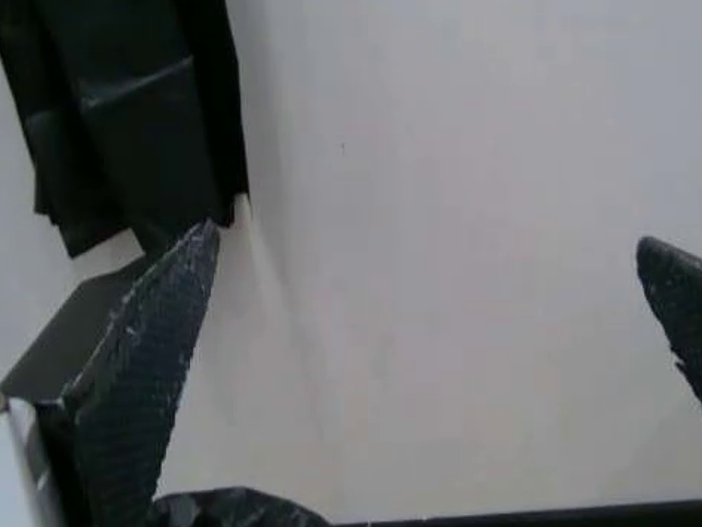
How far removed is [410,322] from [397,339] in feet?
0.075

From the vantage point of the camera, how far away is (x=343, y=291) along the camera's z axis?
0.572 meters

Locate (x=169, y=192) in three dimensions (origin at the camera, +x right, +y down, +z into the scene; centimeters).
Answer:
(-18.1, -5.3, 47.9)

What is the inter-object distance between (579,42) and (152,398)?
0.511 metres

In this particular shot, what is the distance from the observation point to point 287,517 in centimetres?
38.2

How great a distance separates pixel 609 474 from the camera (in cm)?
62.7

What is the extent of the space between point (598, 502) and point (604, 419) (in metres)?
0.099

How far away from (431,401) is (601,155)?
0.295 meters

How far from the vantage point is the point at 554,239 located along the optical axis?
540 millimetres

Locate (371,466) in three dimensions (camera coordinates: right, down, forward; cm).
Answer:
(2.7, 20.1, 64.1)

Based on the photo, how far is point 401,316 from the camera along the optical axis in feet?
1.896

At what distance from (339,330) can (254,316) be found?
103 millimetres

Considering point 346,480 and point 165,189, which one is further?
point 346,480

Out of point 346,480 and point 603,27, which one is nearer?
point 603,27

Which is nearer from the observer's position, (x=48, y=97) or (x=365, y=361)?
(x=48, y=97)

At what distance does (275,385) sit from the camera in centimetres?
61.2

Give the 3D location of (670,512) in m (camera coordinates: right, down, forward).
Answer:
(0.425, 0.249, 0.635)

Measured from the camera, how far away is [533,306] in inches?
22.27

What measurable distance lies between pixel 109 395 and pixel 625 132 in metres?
0.554

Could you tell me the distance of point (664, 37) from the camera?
1.547ft

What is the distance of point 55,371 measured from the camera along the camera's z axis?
0.237 feet
